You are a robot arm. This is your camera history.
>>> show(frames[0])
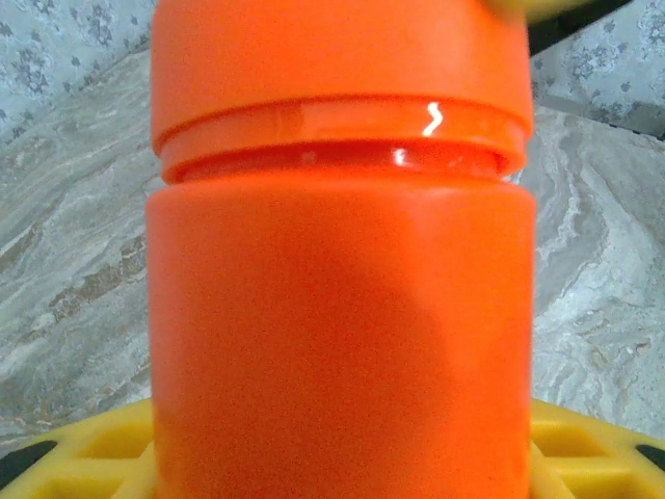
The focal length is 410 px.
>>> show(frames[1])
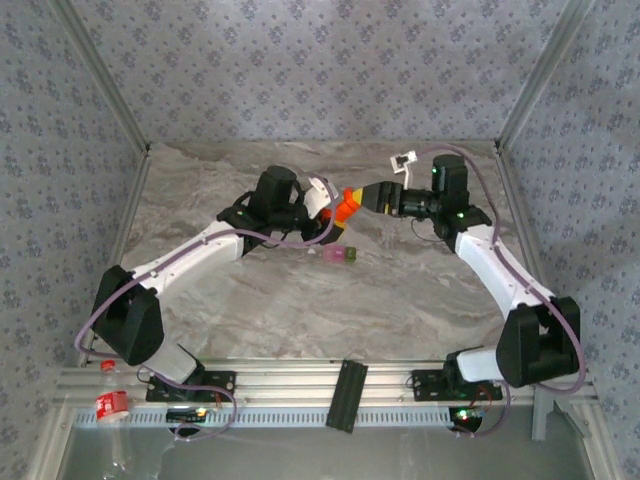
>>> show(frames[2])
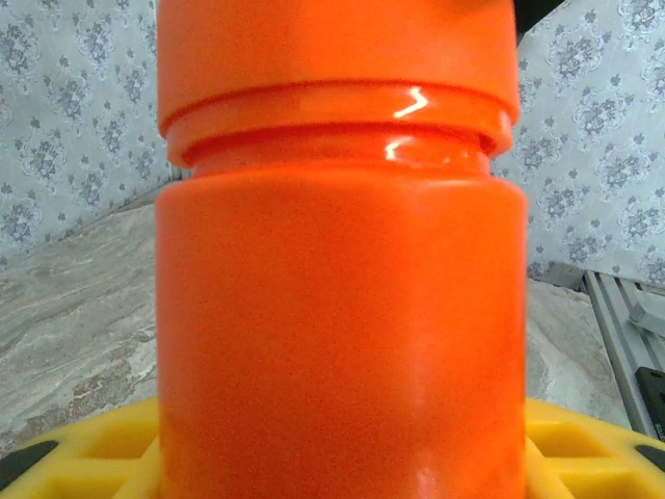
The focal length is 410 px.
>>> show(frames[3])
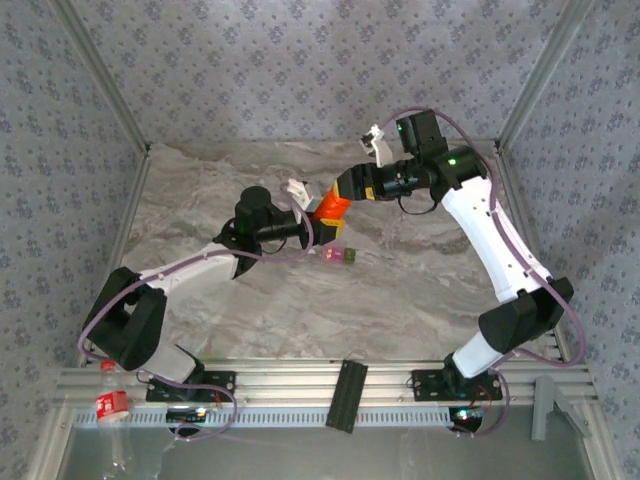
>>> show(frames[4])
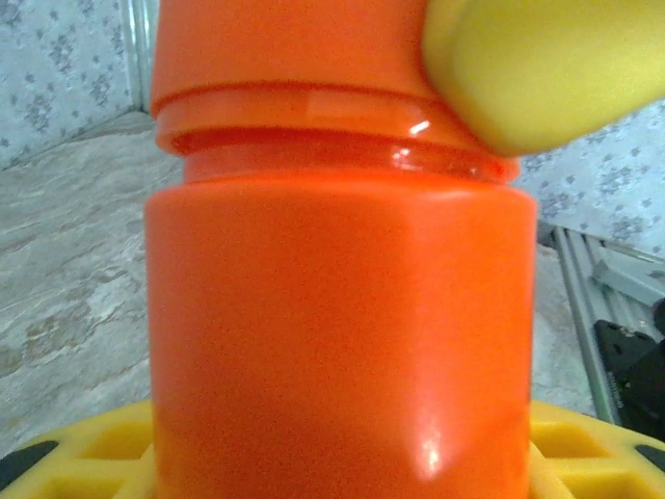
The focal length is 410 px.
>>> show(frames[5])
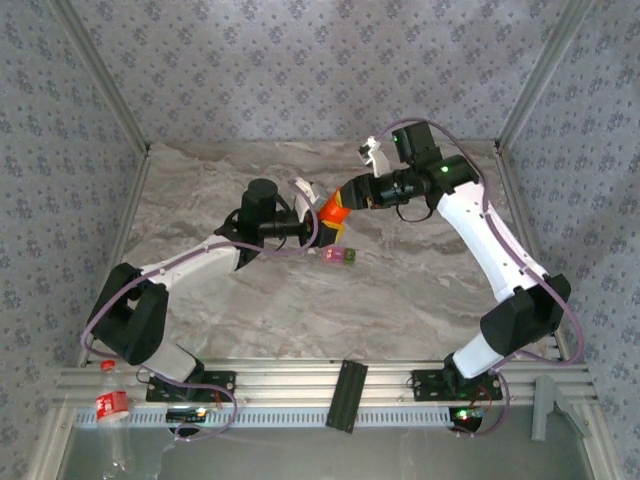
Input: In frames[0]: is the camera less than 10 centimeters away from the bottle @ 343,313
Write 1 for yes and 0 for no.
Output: 1
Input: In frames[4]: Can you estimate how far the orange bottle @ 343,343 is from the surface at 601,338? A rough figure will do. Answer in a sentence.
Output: They're about 53 centimeters apart.
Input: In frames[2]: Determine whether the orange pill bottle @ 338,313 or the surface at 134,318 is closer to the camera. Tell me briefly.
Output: Looks like the orange pill bottle @ 338,313.
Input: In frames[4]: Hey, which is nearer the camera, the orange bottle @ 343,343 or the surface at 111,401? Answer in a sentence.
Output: That would be the orange bottle @ 343,343.
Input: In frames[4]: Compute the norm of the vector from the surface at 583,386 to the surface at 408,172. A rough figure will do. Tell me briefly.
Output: approx 46 centimeters
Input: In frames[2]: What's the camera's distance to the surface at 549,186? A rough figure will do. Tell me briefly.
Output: 61 centimeters from the camera.
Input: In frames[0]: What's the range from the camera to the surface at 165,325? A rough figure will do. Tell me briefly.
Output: 6 centimeters or so.
